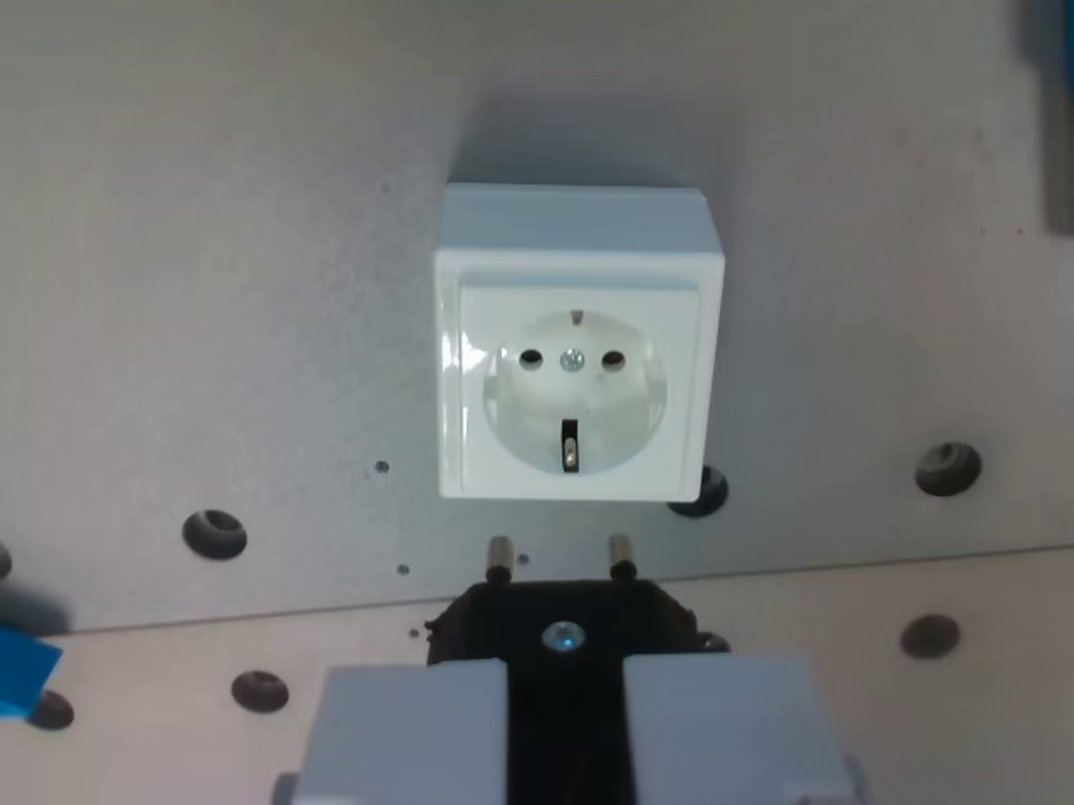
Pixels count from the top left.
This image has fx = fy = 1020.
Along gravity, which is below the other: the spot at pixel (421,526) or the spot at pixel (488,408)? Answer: The spot at pixel (421,526).
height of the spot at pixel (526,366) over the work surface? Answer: 3 cm.
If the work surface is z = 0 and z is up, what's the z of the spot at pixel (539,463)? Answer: 5 cm.
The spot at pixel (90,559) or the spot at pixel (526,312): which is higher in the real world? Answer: The spot at pixel (526,312).
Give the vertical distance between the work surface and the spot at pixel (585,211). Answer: 2 cm.
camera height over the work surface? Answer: 25 cm.
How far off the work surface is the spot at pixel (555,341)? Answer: 3 cm.
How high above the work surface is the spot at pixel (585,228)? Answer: 3 cm.
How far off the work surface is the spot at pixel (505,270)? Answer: 5 cm.
